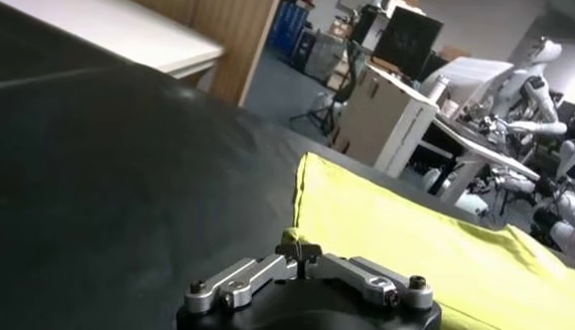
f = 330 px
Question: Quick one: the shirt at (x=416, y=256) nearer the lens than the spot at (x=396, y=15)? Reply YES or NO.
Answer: YES.

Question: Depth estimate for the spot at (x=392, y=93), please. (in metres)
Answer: 1.300 metres.

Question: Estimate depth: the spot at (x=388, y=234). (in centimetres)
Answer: 39.0 centimetres.

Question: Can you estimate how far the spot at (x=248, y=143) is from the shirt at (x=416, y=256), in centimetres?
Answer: 26.1 centimetres.

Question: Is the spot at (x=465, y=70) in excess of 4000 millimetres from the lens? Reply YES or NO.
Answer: NO.

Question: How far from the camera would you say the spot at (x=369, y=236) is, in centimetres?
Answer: 36.8 centimetres.

